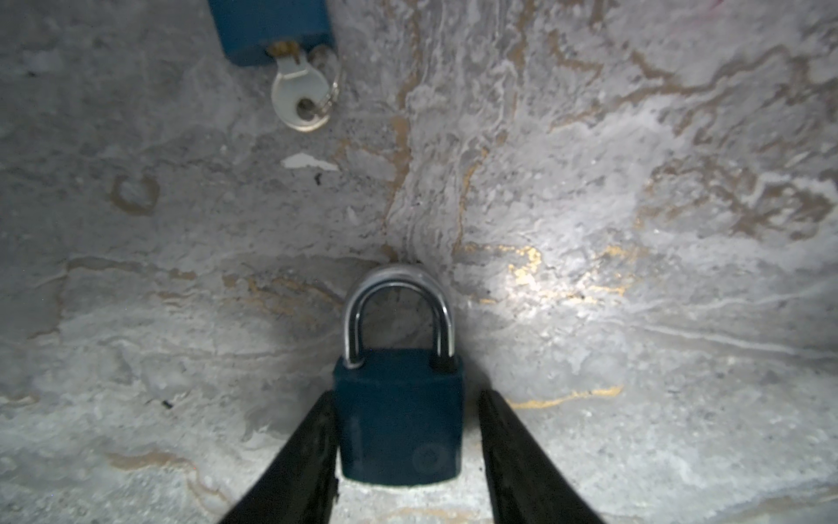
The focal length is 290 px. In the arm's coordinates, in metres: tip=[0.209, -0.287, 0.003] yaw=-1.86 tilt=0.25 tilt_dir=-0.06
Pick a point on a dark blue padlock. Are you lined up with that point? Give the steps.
Dark blue padlock: at (398, 422)
Going straight down, the gripper lands at: (409, 414)
Gap right in the image ≈ -0.003 m
Gap up in the image ≈ 0.010 m, ignoring height (the point only appears below the landing spot because of the viewpoint)
Image right, in the arm's axes = (cos(yaw), sin(yaw)) = (cos(-1.86), sin(-1.86)) = (-0.285, -0.958)
Image up, in the arm's axes = (-sin(yaw), cos(yaw)) = (0.958, -0.285)
Move = gap right × image right + gap up × image up = -0.003 × (-0.285, -0.958) + 0.010 × (0.958, -0.285) = (0.010, 0.000) m
Goal = tip + move = (0.209, -0.287) + (0.010, 0.000) = (0.219, -0.287) m
Distance to move = √(0.010² + 0.000²) = 0.010 m
Lined up (within 0.02 m)? 0.010 < 0.02, so yes
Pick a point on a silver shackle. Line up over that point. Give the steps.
Silver shackle: at (398, 276)
Going straight down, the gripper lands at: (409, 414)
Gap right in the image ≈ -0.003 m
Gap up in the image ≈ 0.045 m
Image right, in the arm's axes = (cos(yaw), sin(yaw)) = (cos(-1.86), sin(-1.86)) = (-0.285, -0.958)
Image up, in the arm's axes = (-sin(yaw), cos(yaw)) = (0.958, -0.285)
Move = gap right × image right + gap up × image up = -0.003 × (-0.285, -0.958) + 0.045 × (0.958, -0.285) = (0.044, -0.010) m
Goal = tip + move = (0.209, -0.287) + (0.044, -0.010) = (0.253, -0.297) m
Distance to move = √(0.044² + (-0.010)²) = 0.045 m
Lined up to begin with (within 0.02 m)? 0.045 ≥ 0.02, so no
